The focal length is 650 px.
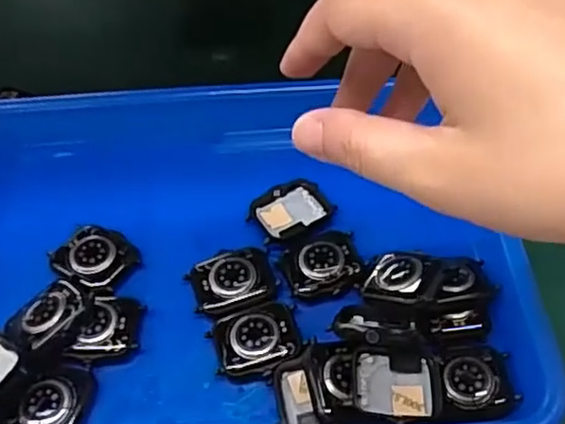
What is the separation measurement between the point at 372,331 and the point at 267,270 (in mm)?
77

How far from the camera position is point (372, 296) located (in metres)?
0.336

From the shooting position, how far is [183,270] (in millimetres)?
359

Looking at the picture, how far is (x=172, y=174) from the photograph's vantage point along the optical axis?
1.409 ft

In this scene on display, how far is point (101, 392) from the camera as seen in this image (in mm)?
319

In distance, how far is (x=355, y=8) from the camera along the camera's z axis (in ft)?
0.600

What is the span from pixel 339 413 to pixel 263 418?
0.136 ft

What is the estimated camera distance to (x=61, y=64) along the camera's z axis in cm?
170.0

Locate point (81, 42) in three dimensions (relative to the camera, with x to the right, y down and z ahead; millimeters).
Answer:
(-512, -434, 1712)

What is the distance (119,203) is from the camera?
41.1 centimetres

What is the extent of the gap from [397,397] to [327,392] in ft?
0.109

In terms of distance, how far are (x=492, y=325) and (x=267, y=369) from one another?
4.60 inches

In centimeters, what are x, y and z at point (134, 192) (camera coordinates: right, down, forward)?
(-9.4, -1.2, 41.9)

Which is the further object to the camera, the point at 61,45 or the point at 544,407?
the point at 61,45

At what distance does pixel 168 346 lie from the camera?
33.2cm

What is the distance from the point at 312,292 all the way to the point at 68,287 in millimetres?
127

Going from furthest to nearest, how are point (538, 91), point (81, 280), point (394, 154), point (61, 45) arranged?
point (61, 45) > point (81, 280) > point (394, 154) > point (538, 91)

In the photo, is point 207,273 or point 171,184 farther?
point 171,184

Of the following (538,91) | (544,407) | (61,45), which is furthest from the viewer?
(61,45)

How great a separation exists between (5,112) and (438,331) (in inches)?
11.47

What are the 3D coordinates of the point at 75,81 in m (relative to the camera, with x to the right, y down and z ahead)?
(-0.541, -0.339, 1.747)

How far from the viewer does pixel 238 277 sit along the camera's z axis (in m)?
0.345

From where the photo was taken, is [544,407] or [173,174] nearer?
[544,407]
